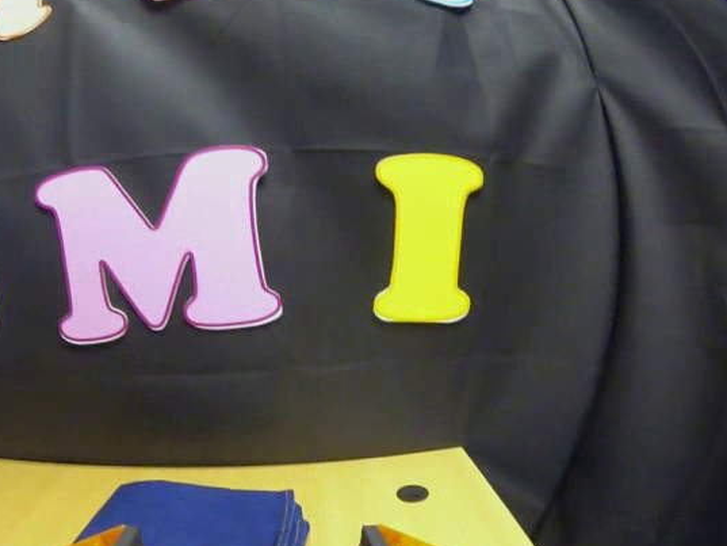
Input: The dark blue denim jeans seen at column 206, row 543 is how far from the camera? I need it in millimeters. Reply in plain English.
Output: The z-distance from the camera to the dark blue denim jeans seen at column 206, row 543 is 461 mm.
Input: I'm trying to figure out if the point at column 525, row 436 or the point at column 241, row 256 is closer to the camera. Which? Reply in plain English.
Output: Looking at the point at column 525, row 436 and the point at column 241, row 256, the camera sits closer to the point at column 241, row 256.
Input: Need the closer of the point at column 540, row 415 and the point at column 76, row 273 to the camera. Reply in plain English.
Output: Between the point at column 540, row 415 and the point at column 76, row 273, the one that comes first in depth is the point at column 76, row 273.
